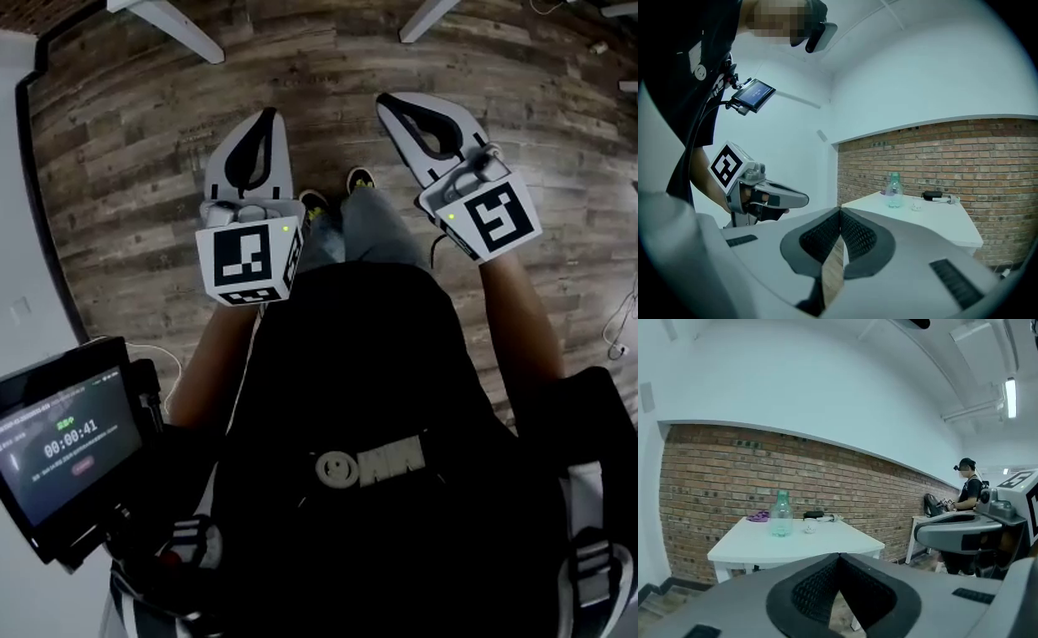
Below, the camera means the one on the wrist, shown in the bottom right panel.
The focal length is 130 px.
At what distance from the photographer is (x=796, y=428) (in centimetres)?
90.1

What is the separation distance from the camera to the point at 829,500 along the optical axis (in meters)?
1.137

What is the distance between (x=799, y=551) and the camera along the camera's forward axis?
47.0cm

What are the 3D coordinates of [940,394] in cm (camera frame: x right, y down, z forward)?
(207.7, -177.6, 198.4)

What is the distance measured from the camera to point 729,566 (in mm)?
315

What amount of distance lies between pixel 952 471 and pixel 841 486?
281.5 centimetres

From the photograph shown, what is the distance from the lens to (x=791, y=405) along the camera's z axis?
89.3 centimetres

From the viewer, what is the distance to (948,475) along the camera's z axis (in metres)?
2.222

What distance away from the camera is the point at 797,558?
0.432 meters

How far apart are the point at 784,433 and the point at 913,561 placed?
2.428 m

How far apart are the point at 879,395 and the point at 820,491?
4.180 ft

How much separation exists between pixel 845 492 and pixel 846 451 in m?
0.403

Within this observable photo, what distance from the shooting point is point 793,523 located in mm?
844

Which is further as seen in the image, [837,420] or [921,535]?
[837,420]

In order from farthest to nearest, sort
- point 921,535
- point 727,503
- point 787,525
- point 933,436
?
point 933,436 > point 727,503 > point 787,525 > point 921,535

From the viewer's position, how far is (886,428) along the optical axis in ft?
4.363

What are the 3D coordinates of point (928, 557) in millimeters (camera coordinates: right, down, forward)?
(1609, 1353, 1721)

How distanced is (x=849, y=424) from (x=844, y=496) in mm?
667

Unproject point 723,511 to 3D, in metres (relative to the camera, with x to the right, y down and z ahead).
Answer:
(-0.864, 0.229, 0.746)

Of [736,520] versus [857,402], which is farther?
[857,402]

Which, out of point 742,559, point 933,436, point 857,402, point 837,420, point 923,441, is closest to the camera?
point 742,559

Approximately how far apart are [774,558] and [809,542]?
20.3 cm

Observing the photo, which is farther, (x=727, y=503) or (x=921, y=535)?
(x=727, y=503)
